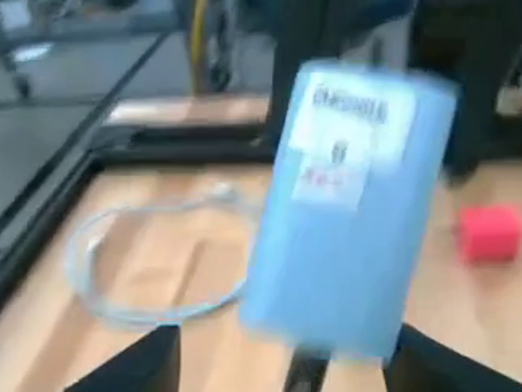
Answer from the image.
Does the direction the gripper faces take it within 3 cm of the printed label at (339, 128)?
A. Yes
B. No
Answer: B.
